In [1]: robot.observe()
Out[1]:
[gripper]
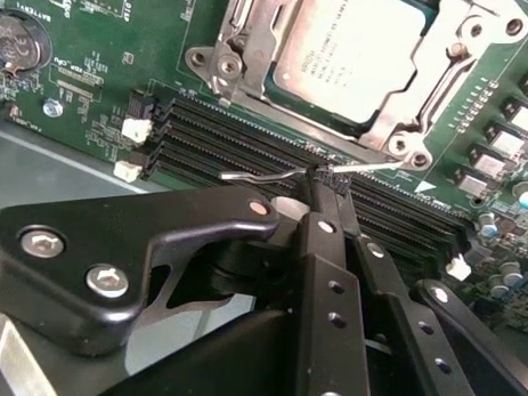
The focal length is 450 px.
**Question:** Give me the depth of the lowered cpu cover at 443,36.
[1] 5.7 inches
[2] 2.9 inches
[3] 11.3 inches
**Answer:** 1

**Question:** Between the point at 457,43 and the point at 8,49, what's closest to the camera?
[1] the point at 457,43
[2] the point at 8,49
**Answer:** 1

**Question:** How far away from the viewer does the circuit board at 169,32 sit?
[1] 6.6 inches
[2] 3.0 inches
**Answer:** 1

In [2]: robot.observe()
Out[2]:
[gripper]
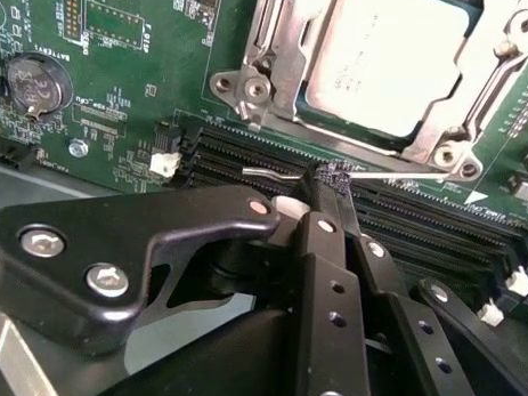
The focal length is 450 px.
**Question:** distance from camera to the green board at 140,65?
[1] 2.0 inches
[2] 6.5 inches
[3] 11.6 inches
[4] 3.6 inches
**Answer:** 2

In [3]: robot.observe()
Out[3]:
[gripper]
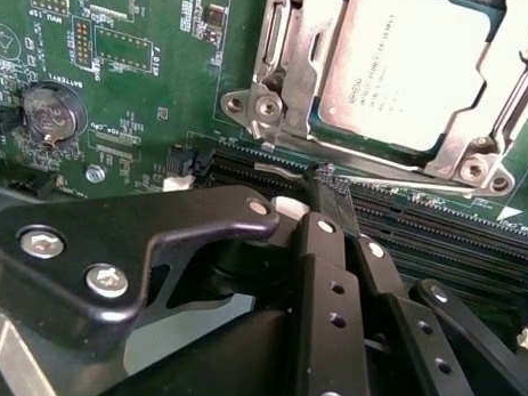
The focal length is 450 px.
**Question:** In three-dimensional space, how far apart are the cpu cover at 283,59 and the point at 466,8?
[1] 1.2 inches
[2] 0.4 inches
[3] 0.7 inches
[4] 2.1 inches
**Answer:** 4

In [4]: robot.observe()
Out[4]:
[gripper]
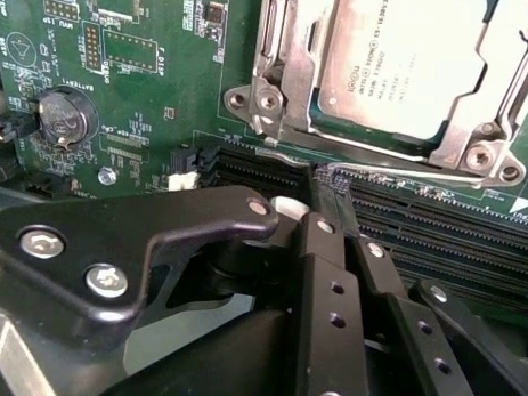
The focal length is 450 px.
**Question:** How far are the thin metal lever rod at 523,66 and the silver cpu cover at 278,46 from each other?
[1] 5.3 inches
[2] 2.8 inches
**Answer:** 2

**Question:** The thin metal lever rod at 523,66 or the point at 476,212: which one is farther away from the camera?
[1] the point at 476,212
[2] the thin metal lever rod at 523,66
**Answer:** 1

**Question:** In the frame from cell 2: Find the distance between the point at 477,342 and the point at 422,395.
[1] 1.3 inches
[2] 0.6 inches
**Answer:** 1

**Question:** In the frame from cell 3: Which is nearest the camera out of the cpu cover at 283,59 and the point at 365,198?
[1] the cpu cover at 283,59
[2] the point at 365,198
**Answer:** 1

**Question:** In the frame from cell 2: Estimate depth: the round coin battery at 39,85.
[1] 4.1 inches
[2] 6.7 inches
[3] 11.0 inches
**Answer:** 2

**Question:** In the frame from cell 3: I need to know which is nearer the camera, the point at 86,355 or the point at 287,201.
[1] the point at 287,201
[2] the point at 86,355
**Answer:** 2

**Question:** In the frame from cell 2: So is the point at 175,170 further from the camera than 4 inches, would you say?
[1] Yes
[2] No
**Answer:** 1

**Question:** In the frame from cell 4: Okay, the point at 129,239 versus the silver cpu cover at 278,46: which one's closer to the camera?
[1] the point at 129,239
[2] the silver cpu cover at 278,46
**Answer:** 1

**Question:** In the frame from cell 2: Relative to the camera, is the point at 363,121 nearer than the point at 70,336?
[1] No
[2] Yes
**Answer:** 1

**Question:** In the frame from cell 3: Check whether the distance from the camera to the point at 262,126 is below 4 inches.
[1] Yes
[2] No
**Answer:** 2

